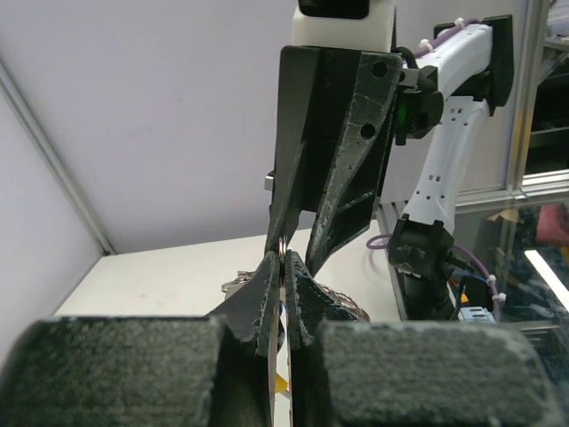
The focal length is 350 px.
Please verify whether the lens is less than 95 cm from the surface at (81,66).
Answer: Yep.
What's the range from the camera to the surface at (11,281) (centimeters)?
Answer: 68.7 cm.
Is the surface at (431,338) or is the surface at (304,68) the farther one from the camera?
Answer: The surface at (304,68).
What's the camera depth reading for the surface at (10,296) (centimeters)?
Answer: 68.1 cm.
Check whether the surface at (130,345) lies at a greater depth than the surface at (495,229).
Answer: Nope.
